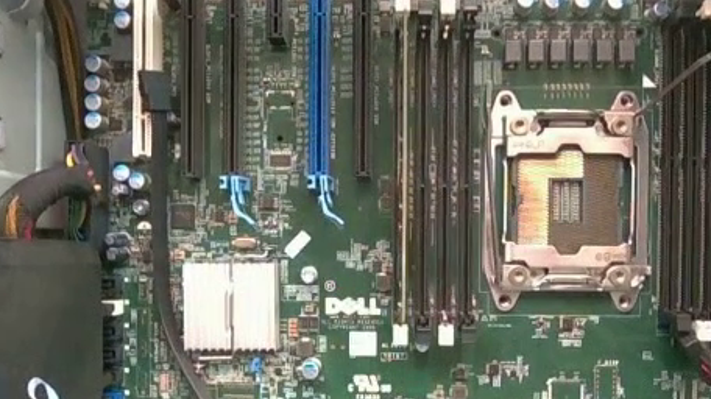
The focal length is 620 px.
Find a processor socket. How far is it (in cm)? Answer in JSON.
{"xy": [568, 190], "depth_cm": 28.8}
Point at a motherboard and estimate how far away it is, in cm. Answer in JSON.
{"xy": [451, 233], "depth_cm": 29.0}
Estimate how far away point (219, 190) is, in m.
0.298
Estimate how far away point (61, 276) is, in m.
0.244
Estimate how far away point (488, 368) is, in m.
0.292
